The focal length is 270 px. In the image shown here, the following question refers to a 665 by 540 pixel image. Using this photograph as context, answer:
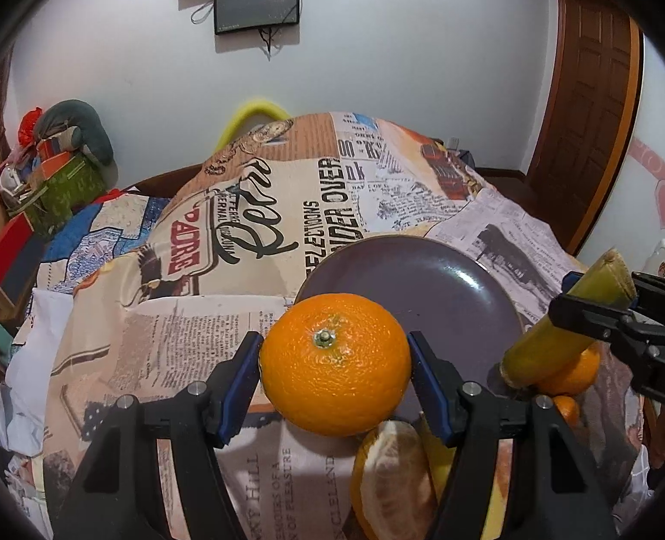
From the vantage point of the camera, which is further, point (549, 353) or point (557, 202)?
point (557, 202)

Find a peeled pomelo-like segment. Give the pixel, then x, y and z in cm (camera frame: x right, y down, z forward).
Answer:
[391,477], at (3.1, 11.1, 10.7)

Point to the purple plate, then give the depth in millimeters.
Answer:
(425, 279), 232 millimeters

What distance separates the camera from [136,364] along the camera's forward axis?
17.2 cm

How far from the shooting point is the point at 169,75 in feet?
2.811

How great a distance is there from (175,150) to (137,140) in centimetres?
25.2

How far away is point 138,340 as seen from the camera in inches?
7.34

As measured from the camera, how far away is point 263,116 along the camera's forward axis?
3.836 ft

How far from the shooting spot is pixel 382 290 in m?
0.225

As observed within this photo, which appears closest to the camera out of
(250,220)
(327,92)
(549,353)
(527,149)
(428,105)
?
(549,353)

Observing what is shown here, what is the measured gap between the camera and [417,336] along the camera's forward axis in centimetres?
10.6

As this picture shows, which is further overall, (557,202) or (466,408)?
(557,202)

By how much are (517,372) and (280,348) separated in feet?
0.518

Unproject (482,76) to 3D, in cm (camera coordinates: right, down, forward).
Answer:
(97.7, -127.3, 117.6)

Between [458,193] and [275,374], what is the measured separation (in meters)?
0.413

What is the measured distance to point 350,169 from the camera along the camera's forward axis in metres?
0.457

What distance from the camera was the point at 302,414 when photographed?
0.270 ft

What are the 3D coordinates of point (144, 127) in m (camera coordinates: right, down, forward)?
(-1.007, -0.757, 0.997)

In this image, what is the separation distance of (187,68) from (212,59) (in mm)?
134
